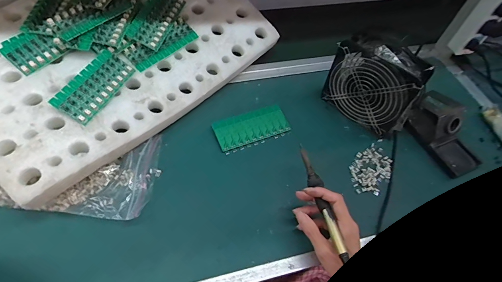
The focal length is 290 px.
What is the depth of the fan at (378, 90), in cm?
53.7
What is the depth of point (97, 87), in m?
0.49
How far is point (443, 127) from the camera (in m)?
0.51
